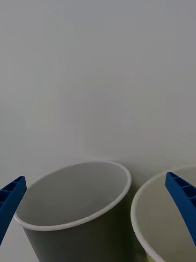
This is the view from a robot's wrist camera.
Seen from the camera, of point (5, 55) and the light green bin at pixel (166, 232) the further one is point (5, 55).
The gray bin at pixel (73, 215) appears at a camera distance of 39.0cm.
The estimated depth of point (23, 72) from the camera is 43.4cm.
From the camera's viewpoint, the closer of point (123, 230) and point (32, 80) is point (123, 230).
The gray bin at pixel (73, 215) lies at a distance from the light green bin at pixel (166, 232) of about 19.1cm.
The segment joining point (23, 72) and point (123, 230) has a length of 38.8cm.
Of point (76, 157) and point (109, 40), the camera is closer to point (109, 40).
